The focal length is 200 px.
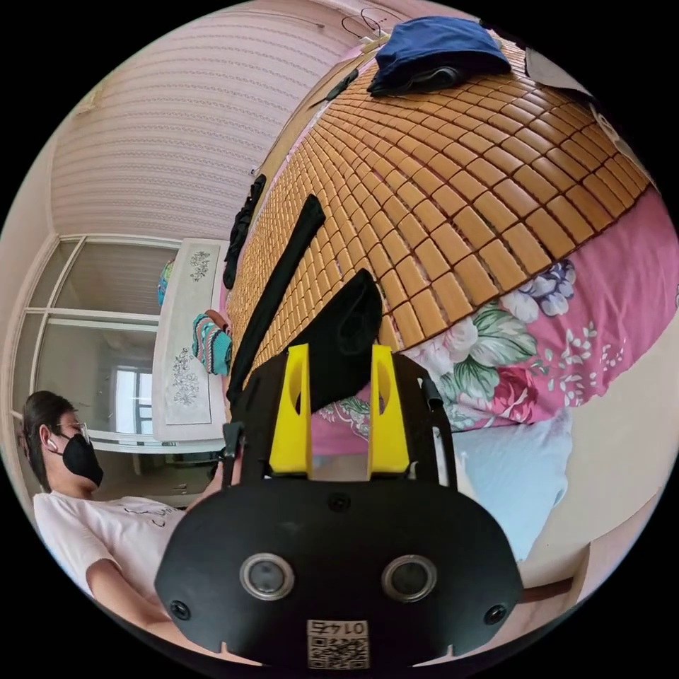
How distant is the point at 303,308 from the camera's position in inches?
12.15

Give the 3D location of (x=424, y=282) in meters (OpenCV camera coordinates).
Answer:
(0.069, -0.053, 0.151)

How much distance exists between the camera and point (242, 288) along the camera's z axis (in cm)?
74.9

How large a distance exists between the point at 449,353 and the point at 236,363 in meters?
0.75

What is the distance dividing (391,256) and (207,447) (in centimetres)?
148.8

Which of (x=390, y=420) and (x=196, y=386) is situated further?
(x=196, y=386)

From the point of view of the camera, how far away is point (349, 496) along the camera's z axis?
4.5 cm

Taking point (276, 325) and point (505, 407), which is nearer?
point (505, 407)

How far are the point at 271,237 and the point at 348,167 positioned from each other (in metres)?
0.35

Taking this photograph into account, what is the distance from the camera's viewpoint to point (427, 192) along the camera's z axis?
14.2cm

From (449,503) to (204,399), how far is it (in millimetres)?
1442

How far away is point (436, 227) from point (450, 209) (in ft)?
0.07

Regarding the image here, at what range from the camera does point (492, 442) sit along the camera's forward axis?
0.12m

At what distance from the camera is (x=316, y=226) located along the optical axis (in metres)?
0.28

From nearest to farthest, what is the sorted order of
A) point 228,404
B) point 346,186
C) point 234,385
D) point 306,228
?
point 346,186
point 306,228
point 234,385
point 228,404

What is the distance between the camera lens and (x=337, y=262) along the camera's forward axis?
24.9cm

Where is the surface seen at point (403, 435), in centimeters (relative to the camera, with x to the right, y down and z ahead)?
(2.3, 3.3, 6.7)

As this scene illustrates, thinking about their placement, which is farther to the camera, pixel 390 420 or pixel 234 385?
pixel 234 385

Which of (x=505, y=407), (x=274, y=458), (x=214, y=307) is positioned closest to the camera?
(x=274, y=458)

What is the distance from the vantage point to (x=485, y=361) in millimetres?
117

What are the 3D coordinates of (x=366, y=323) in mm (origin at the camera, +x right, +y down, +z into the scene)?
(25, -22, 189)

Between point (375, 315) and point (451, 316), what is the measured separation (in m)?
0.07

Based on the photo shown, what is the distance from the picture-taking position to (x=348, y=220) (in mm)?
231
